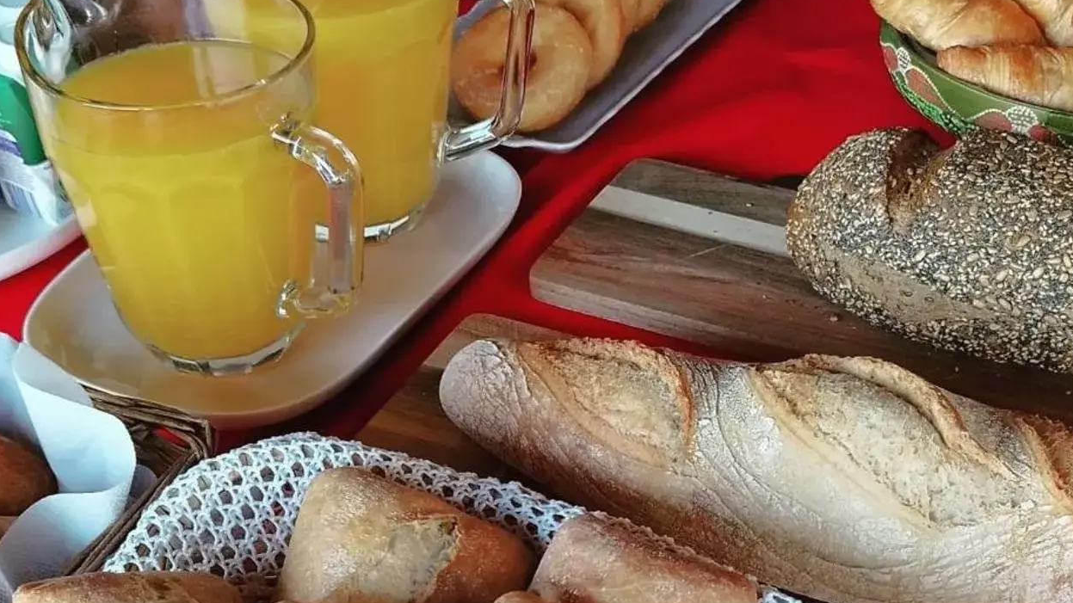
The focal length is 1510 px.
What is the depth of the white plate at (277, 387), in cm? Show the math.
Opposite edges: (22, 338), (517, 210)
Physical size ≈ 32.9 cm
Apparent size = √((517 - 22)² + (338 - 210)²) = 511 px
Distance from the camera = focal length × physical size / apparent size = 1510 × 32.9 / 511 = 97.2 cm
